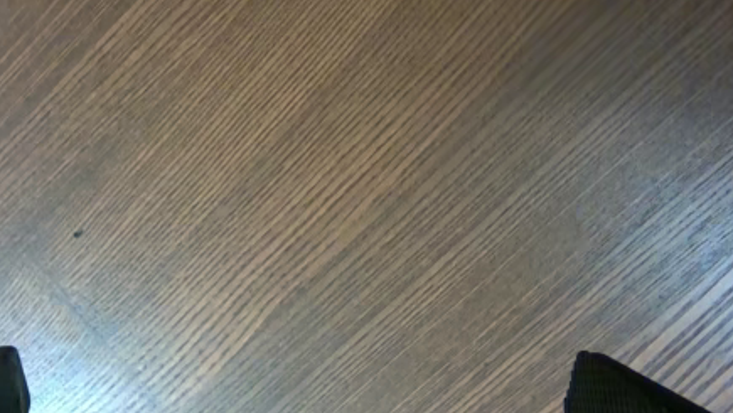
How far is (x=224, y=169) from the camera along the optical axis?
0.767 ft

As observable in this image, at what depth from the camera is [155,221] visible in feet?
0.771

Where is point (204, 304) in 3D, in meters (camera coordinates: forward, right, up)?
(0.238, -0.072, -0.043)

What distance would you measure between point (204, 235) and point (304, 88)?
7.8 centimetres

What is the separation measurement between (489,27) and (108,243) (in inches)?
7.49

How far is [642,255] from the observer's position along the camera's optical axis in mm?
240

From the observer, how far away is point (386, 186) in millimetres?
236

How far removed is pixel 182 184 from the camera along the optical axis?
0.767 feet

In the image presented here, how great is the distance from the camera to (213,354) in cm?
24.0

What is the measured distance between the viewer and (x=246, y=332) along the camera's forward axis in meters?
0.240

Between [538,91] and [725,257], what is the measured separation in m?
0.101

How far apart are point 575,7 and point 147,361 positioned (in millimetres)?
239

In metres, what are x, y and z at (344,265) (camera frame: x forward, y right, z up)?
(0.238, -0.010, -0.025)

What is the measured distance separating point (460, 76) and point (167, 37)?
12.8 centimetres

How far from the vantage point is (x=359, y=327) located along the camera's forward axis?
0.240 meters

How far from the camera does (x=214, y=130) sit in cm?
23.2

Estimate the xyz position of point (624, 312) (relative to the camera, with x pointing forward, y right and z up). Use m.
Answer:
(0.242, 0.105, -0.043)

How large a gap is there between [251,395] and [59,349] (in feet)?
0.299
